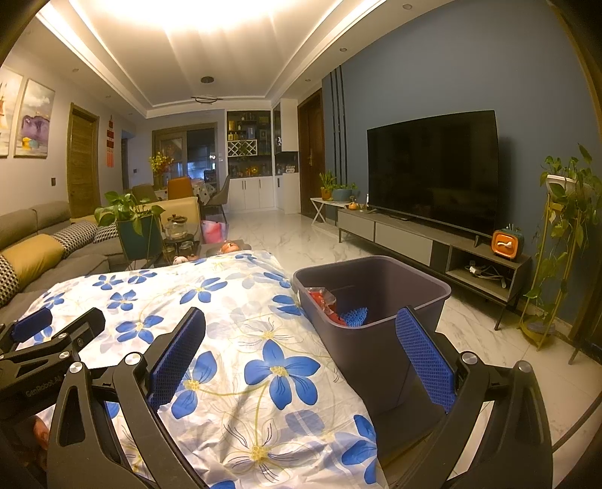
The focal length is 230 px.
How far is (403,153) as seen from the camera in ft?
5.867

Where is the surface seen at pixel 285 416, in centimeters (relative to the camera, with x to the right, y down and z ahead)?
(-1.6, 18.3, 20.5)

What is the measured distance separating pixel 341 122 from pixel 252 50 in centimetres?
166.5

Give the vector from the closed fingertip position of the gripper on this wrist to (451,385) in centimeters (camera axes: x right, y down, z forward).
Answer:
(5.5, 1.4, -6.8)

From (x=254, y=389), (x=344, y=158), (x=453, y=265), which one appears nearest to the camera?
(x=254, y=389)

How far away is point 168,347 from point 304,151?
4.612m

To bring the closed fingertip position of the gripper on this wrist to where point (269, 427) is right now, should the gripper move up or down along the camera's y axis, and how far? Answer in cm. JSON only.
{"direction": "down", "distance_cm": 15.3}

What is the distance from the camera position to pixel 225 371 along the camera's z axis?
0.249 metres

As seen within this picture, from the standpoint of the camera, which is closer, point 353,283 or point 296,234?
point 353,283

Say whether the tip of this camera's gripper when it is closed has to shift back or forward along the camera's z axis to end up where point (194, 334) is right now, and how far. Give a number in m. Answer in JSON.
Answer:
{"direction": "back", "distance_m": 0.035}

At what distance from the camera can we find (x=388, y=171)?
2025 millimetres

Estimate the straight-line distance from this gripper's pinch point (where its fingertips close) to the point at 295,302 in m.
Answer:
0.269

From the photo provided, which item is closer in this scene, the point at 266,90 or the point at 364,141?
the point at 364,141

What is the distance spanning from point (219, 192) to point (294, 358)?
3.731 metres

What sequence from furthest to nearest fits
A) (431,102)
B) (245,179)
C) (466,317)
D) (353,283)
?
(245,179)
(431,102)
(466,317)
(353,283)

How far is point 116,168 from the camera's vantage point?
311.5 cm

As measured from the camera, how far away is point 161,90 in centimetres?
287.5

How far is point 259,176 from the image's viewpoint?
4937mm

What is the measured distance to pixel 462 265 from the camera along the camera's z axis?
129.8 centimetres

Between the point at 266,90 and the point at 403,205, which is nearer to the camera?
the point at 403,205

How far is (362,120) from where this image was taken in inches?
94.90

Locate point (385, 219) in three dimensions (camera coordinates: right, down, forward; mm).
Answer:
(783, -264, 2043)

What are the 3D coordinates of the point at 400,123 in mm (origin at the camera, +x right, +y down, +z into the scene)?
(889, -1102, 1727)

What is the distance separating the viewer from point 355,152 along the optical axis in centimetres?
269.7

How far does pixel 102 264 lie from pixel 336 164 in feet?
9.988

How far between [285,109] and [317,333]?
15.828 ft

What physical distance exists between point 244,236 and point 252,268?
2.668m
